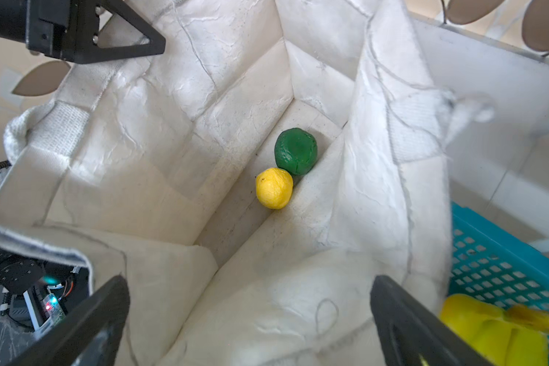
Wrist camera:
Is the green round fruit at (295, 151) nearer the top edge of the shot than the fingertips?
Yes
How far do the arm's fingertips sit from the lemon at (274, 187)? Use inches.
Roughly 9.7 inches
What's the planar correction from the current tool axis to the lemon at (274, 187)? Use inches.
1.4 inches right; 4.3 inches down
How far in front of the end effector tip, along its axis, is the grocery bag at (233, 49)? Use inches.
Roughly 9.9 inches
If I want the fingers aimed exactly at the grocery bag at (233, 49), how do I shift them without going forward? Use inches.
0.7 inches left; 2.1 inches up
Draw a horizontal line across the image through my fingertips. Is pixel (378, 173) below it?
No
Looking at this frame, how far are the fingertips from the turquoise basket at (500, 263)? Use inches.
Roughly 11.3 inches
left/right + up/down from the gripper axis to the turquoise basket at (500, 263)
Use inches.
9.6 inches right; 4.4 inches down
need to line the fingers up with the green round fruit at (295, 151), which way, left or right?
Right
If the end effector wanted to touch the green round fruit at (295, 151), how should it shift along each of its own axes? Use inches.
2.7 inches right; 3.0 inches down; 10.1 inches forward
